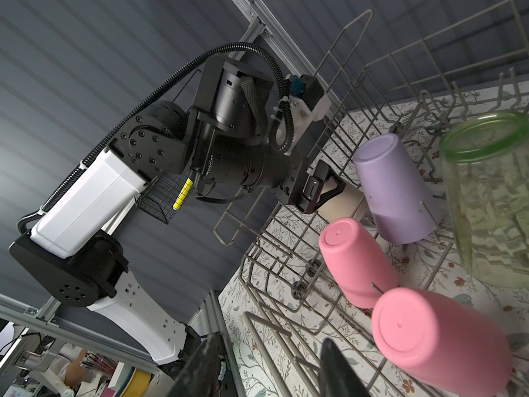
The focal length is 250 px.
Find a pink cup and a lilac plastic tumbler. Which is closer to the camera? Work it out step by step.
Pink cup: pixel (440, 340), depth ≈ 18.1 cm
Lilac plastic tumbler: pixel (400, 199), depth ≈ 31.2 cm
Compare the depths: 18.1 < 31.2
Answer: pink cup
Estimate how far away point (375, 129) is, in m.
0.644
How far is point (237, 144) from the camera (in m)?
0.283
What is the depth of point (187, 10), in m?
0.675
